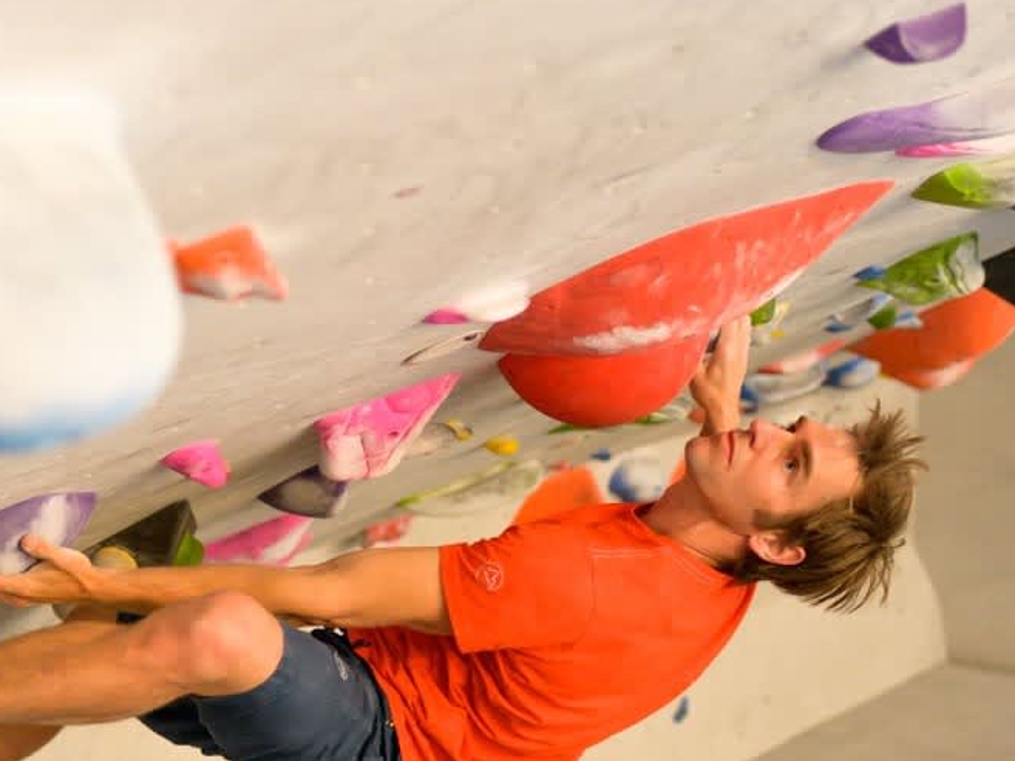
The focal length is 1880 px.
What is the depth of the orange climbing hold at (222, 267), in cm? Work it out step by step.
Edges: (174, 266), (277, 266)
Actual size ≈ 4.8 cm
Size in pixels = 277 - 174 = 103 px
Depth = focal length · actual size / size in pixels = 1880 · 4.8 / 103 = 87.6 cm
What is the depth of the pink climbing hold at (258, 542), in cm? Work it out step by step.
Edges: (206, 542), (305, 542)
Actual size ≈ 11.8 cm
Size in pixels = 305 - 206 = 99 px
Depth = focal length · actual size / size in pixels = 1880 · 11.8 / 99 = 224.1 cm
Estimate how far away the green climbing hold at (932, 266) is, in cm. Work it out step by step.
Edges: (868, 284), (978, 248)
Actual size ≈ 13.0 cm
Size in pixels = √((978 - 868)² + (284 - 248)²) = 116 px
Depth = focal length · actual size / size in pixels = 1880 · 13.0 / 116 = 210.7 cm
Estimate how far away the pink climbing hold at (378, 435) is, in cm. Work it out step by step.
Edges: (315, 430), (458, 380)
Actual size ≈ 13.5 cm
Size in pixels = √((458 - 315)² + (430 - 380)²) = 151 px
Depth = focal length · actual size / size in pixels = 1880 · 13.5 / 151 = 168.1 cm
